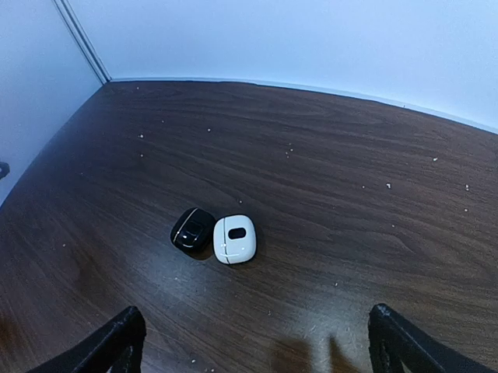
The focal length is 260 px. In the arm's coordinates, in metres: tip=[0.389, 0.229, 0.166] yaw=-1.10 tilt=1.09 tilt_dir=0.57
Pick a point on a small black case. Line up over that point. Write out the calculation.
Small black case: at (192, 229)
Spot straight below the gripper: (290, 344)
Offset right in the image ~ -0.098 m
Offset up in the image ~ 0.123 m
Image right, in the arm's axes = (cos(yaw), sin(yaw)) = (cos(-1.10), sin(-1.10)) = (0.454, -0.891)
Image up, in the arm's axes = (-sin(yaw), cos(yaw)) = (0.891, 0.454)
Move = offset right * image right + offset up * image up = -0.098 * (0.454, -0.891) + 0.123 * (0.891, 0.454) = (0.065, 0.143) m
Target = tip + move = (0.389, 0.229) + (0.065, 0.143) = (0.454, 0.372) m
Distance to move = sqrt(0.065**2 + 0.143**2) = 0.157 m
Lined up before the move (within 0.02 m)? 0.157 >= 0.02, so no
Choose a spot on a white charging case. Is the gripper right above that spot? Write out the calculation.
White charging case: at (234, 236)
Spot straight below the gripper: (290, 344)
Offset right in the image ~ -0.050 m
Offset up in the image ~ 0.109 m
Image right, in the arm's axes = (cos(yaw), sin(yaw)) = (cos(-1.10), sin(-1.10)) = (0.454, -0.891)
Image up, in the arm's axes = (-sin(yaw), cos(yaw)) = (0.891, 0.454)
Move = offset right * image right + offset up * image up = -0.050 * (0.454, -0.891) + 0.109 * (0.891, 0.454) = (0.074, 0.094) m
Target = tip + move = (0.389, 0.229) + (0.074, 0.094) = (0.463, 0.323) m
Distance to move = sqrt(0.074**2 + 0.094**2) = 0.120 m
Lined up (within 0.02 m)? 0.120 >= 0.02, so no
